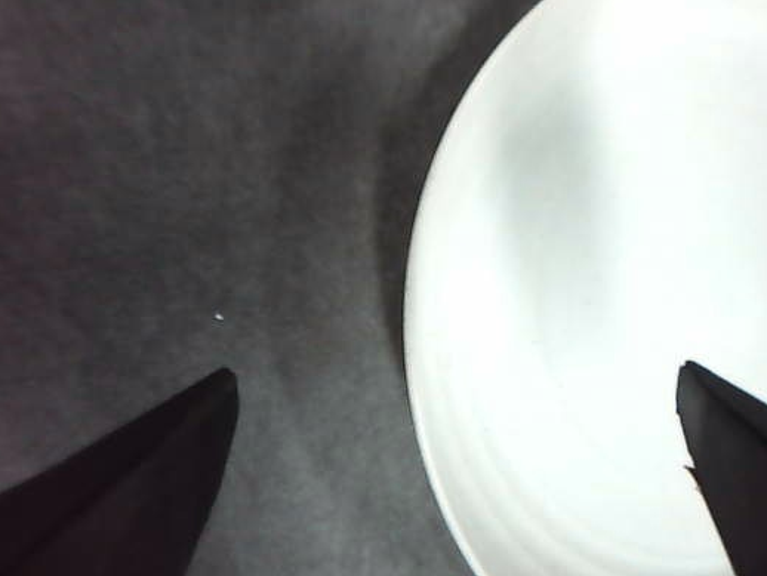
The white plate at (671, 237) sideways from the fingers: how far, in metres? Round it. right by 0.06
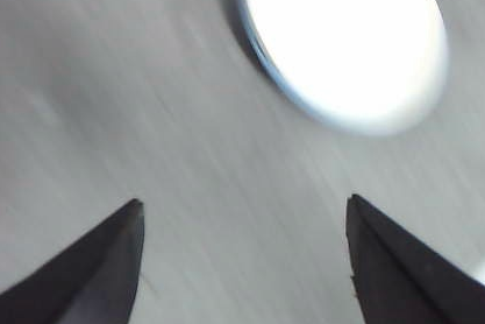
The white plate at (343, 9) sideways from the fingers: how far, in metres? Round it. right by 0.09
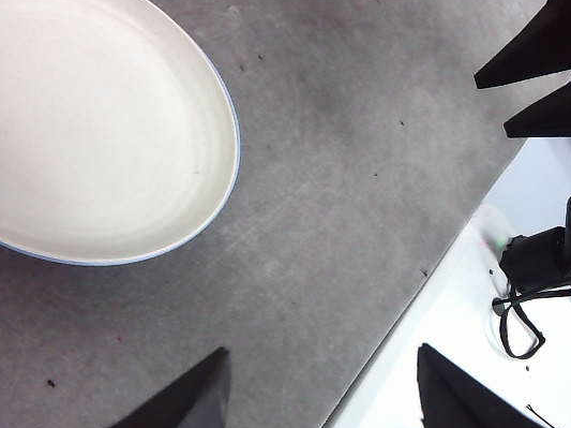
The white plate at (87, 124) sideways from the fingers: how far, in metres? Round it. left by 0.15
